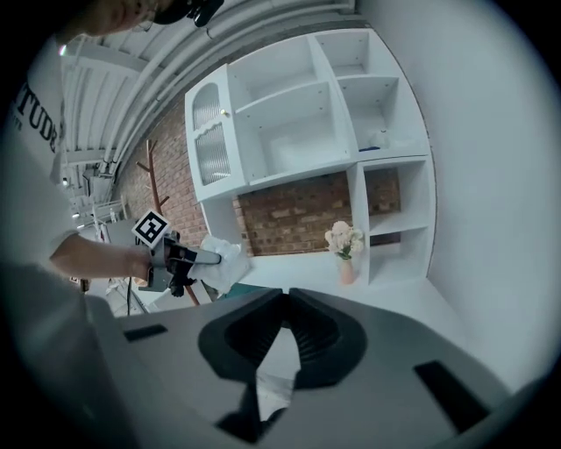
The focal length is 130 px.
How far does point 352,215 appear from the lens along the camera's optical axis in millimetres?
613

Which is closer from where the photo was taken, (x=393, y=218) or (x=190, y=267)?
(x=190, y=267)

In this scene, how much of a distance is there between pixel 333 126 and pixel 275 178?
37.8 cm

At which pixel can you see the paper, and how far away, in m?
[230, 270], 0.282 m

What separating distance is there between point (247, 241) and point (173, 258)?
2.425 ft

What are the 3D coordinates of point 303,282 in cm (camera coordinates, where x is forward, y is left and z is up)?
(62.6, -9.4, -29.0)

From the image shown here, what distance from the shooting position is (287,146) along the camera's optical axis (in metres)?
0.64

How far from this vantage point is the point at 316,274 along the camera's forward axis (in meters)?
0.66

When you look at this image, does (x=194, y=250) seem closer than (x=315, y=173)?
Yes

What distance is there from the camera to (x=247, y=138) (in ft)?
1.72

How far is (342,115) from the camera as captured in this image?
0.36 metres

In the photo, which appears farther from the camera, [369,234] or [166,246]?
[369,234]

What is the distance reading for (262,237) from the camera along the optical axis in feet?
2.97

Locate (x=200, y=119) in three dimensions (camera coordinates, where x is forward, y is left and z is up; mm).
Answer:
(470, 400, 497)

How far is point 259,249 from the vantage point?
3.094 feet

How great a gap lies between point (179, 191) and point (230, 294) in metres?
1.08

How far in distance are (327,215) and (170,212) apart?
150.7 centimetres

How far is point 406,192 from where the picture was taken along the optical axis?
483mm
